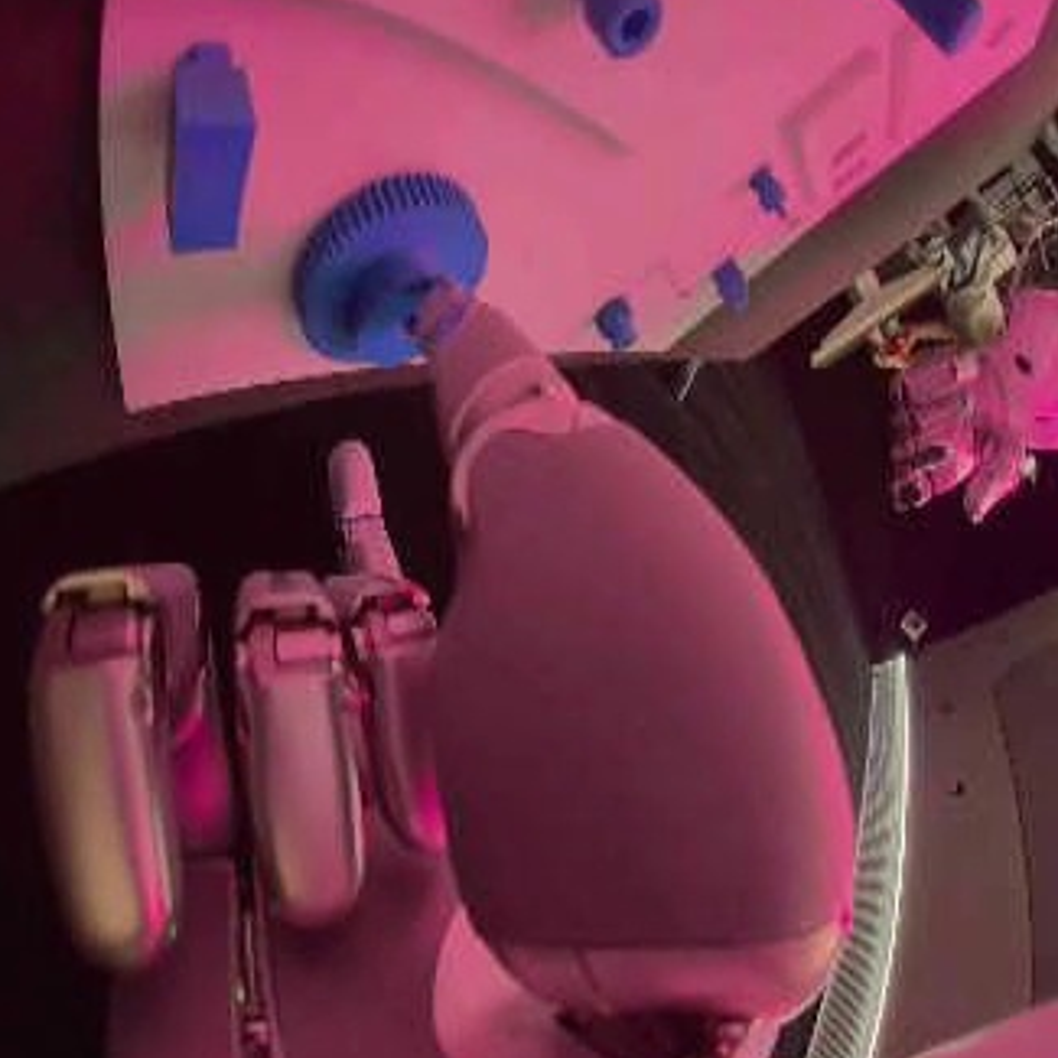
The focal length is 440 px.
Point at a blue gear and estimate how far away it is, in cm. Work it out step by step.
Position in the image: (389, 265)
Endpoints: (314, 345), (458, 186)
Size in pixels = sqrt((458 - 314)^2 + (345 - 186)^2) = 215 px
Physical size ≈ 5.5 cm
Distance = focal length * physical size / size in pixels = 440 * 5.5 / 215 = 11.3 cm
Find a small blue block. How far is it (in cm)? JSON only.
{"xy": [209, 141], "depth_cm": 4.6}
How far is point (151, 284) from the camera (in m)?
0.08
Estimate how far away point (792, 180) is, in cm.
17.4
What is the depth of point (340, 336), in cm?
12.3
